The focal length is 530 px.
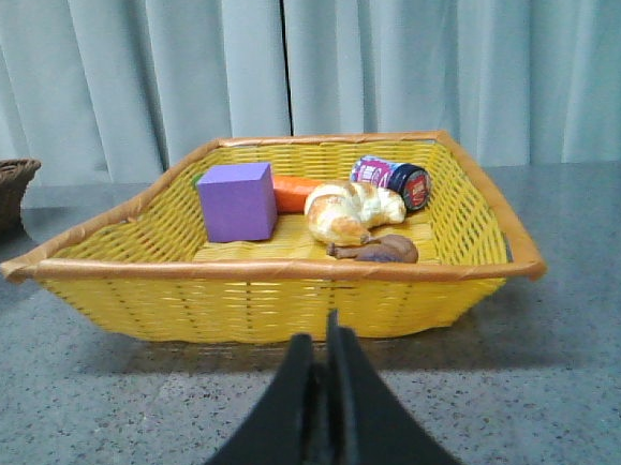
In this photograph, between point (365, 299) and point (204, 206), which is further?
point (204, 206)

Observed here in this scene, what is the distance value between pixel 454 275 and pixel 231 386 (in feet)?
0.451

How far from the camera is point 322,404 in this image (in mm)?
95

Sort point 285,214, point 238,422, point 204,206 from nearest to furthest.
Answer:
point 238,422 → point 204,206 → point 285,214

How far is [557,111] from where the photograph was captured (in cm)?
72.5

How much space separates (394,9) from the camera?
0.679 meters

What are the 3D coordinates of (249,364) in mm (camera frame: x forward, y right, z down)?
(318, -37, 79)

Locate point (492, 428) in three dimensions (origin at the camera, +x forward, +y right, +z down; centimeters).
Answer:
(25.2, 8.6, 9.3)

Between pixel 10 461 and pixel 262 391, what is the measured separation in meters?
0.124

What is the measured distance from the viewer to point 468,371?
0.295 m

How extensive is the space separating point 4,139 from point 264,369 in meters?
0.691

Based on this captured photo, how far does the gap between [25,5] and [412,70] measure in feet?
1.759

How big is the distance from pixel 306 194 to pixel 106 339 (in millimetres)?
251

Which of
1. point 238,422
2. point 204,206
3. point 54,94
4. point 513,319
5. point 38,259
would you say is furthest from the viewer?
point 54,94

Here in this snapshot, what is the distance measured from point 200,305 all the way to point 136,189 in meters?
0.528

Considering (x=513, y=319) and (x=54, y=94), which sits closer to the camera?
(x=513, y=319)

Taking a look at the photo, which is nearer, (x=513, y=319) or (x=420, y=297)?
(x=420, y=297)

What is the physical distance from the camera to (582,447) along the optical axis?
0.237m

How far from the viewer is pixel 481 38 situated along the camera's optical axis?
0.691 m

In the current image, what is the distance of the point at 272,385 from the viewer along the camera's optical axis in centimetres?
9.0

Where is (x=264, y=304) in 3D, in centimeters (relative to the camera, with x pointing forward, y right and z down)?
(28.6, -2.5, 3.9)

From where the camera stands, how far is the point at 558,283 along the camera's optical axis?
38.8cm

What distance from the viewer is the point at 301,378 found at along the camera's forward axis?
0.298 feet
